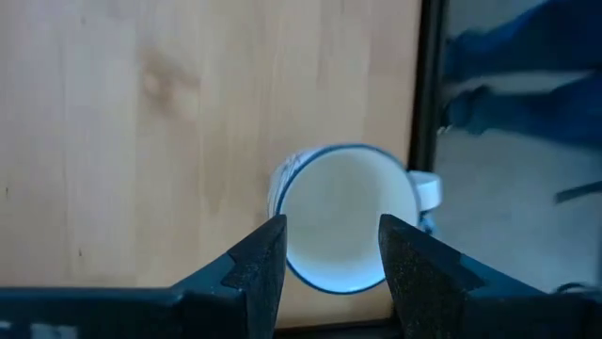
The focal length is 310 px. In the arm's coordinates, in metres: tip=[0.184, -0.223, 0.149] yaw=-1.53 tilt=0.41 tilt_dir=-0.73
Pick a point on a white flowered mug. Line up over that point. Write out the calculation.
White flowered mug: pixel (341, 184)
Spot straight below the gripper: (296, 204)
Offset right in the image ≈ 0.024 m
Offset up in the image ≈ 0.010 m
Image right, in the arm's axes = (cos(yaw), sin(yaw)) = (cos(-1.53), sin(-1.53)) = (0.041, -0.999)
Image up, in the arm's axes = (-sin(yaw), cos(yaw)) = (0.999, 0.041)
Move = offset right * image right + offset up * image up = 0.024 * (0.041, -0.999) + 0.010 * (0.999, 0.041) = (0.011, -0.024) m
Target = tip + move = (0.184, -0.223) + (0.011, -0.024) = (0.195, -0.247) m
Distance to move = sqrt(0.011^2 + (-0.024)^2) = 0.026 m
Already lined up (within 0.02 m)? 0.026 >= 0.02, so no
